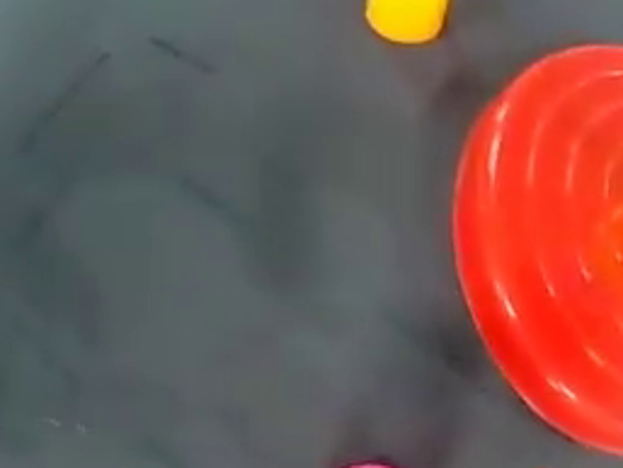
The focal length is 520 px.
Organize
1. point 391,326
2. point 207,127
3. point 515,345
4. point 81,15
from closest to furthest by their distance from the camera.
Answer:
point 515,345
point 391,326
point 207,127
point 81,15

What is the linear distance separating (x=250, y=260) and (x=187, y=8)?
123 mm

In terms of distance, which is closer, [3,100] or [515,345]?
[515,345]

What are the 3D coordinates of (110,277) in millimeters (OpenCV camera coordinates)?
(-73, 14, 175)

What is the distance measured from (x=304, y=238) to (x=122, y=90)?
0.102 meters

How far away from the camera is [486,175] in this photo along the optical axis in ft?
0.515

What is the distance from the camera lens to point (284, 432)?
0.513 feet

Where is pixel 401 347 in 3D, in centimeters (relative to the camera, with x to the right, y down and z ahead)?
(2.9, 3.7, 16.3)

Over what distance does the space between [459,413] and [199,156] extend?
0.129 m

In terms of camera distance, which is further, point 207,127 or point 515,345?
point 207,127

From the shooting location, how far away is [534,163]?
156 mm

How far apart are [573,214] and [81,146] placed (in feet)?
0.603

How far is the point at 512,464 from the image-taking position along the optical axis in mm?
149

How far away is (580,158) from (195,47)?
0.156m

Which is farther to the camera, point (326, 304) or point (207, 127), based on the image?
point (207, 127)

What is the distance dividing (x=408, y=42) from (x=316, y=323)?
120 millimetres

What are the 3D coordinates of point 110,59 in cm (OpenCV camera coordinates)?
(-8.9, -7.9, 20.5)

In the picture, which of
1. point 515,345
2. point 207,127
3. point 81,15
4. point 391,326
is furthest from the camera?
point 81,15

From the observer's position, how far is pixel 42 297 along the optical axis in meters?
0.174

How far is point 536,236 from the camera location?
0.148 m

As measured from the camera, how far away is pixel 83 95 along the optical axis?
200 mm

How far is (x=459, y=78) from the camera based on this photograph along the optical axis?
193 millimetres

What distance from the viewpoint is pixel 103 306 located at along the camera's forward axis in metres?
0.172
